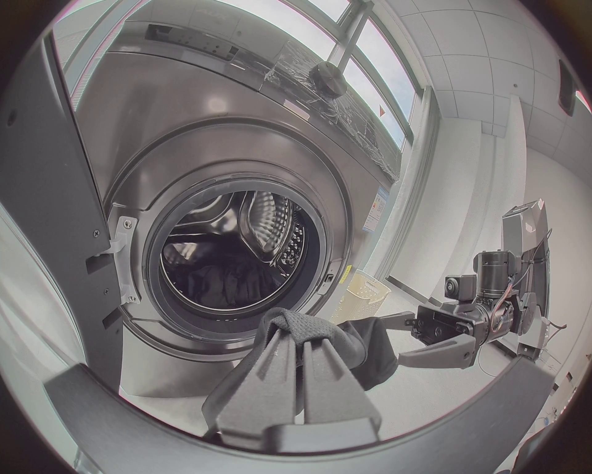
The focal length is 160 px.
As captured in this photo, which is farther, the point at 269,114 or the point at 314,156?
the point at 314,156

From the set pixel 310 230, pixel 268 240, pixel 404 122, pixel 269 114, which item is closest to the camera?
pixel 269 114

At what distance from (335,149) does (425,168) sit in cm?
228.2

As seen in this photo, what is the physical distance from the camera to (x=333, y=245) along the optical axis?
0.337 metres

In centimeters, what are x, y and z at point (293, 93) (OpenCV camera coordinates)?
(-0.2, -18.6, 16.4)

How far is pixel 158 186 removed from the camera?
0.468 feet

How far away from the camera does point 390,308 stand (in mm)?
1350

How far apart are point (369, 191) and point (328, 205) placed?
4.47 inches

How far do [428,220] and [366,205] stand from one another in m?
2.177

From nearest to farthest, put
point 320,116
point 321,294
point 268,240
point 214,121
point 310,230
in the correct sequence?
point 214,121
point 320,116
point 310,230
point 321,294
point 268,240

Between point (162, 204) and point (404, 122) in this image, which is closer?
point (162, 204)

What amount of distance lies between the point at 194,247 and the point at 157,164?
37.2cm

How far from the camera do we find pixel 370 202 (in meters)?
0.337

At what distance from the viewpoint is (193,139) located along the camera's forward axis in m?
0.143

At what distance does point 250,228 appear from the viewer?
516 millimetres

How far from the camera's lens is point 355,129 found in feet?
0.753

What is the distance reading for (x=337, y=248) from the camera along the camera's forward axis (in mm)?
346

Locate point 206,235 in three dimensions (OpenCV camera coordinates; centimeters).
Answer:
(-27.4, -0.2, 45.1)

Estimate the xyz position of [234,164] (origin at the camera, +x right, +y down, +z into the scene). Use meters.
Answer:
(-0.076, -0.089, 0.181)

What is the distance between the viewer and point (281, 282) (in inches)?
16.66

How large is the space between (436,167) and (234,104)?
2.698 meters

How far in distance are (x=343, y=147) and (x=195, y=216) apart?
0.419 m
